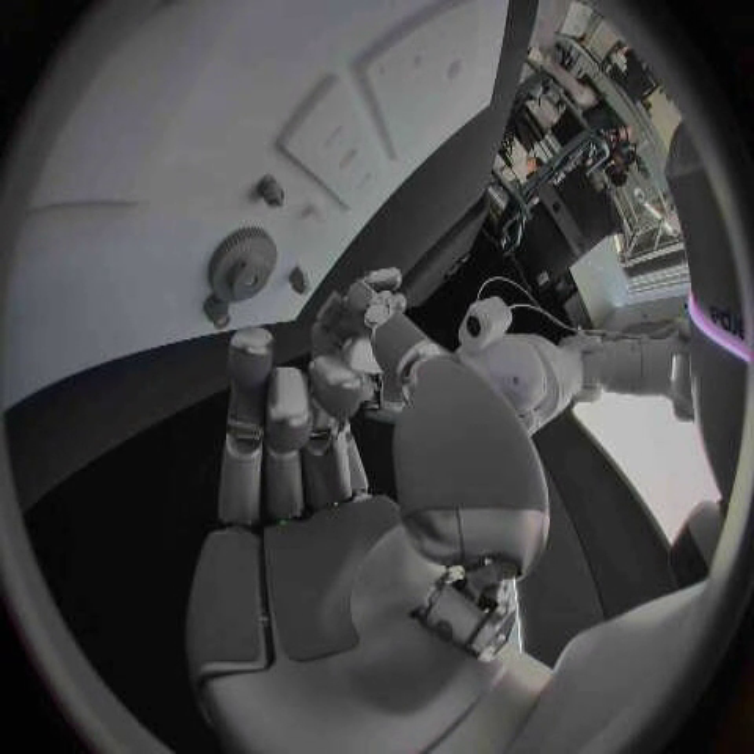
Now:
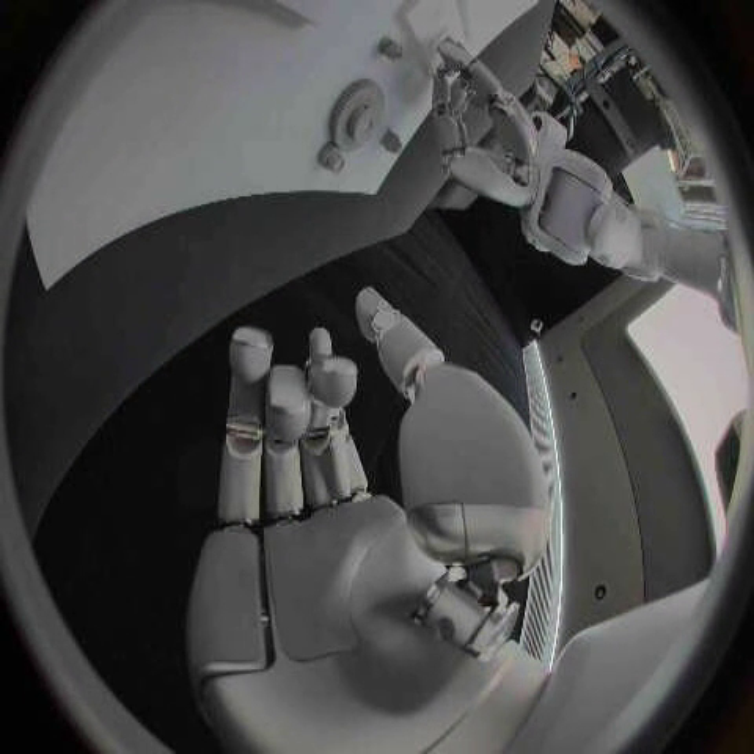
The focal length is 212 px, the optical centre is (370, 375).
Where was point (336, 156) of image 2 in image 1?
[221, 312]
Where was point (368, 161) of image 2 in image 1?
[275, 297]
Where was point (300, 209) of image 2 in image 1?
[201, 347]
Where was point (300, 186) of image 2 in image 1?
[191, 334]
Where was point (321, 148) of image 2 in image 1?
[205, 301]
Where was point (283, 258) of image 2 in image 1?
[190, 385]
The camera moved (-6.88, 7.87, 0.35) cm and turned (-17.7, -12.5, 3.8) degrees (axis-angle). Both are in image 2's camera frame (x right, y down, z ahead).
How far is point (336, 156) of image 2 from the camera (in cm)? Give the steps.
Match in image 1: (221, 312)
Lens distortion: too large to triangulate
Estimated depth ≈ 15.5 cm
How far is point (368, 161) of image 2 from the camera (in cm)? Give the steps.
Match in image 1: (275, 297)
Lens distortion: too large to triangulate
Estimated depth ≈ 21.9 cm
